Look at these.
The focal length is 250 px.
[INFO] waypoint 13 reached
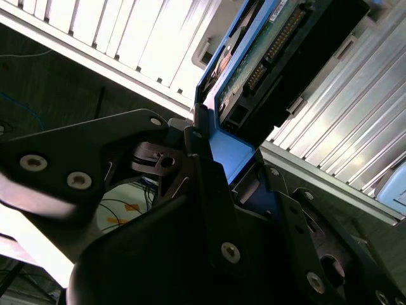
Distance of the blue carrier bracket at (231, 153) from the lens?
13.4 cm
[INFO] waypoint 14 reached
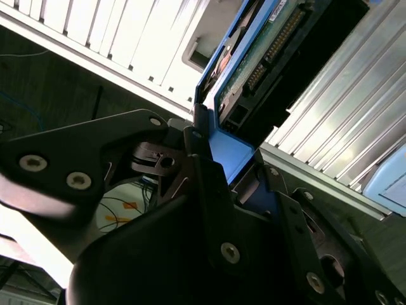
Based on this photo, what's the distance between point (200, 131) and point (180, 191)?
3.7 cm
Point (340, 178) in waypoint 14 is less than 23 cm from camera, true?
nope
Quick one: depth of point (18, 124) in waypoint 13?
144.0 cm
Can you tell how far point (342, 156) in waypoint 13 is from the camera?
49.6 cm
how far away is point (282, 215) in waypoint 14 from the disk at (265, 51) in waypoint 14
7.2 cm
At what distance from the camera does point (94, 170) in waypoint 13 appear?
7.3 cm
